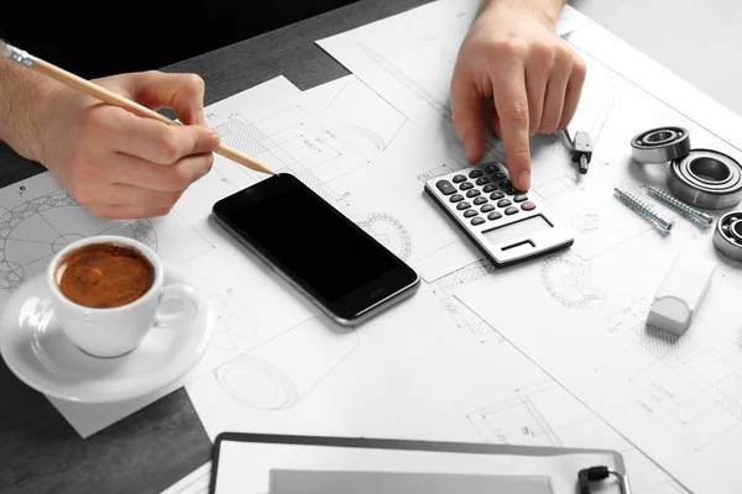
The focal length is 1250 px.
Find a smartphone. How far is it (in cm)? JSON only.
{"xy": [315, 247], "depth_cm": 80.6}
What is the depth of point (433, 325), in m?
0.782
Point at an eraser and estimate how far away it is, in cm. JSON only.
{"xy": [680, 293], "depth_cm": 79.2}
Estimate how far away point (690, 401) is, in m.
0.752
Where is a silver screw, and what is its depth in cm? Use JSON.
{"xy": [680, 206], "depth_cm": 86.9}
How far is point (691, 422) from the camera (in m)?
0.742
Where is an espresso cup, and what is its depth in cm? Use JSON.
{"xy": [120, 313], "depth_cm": 70.0}
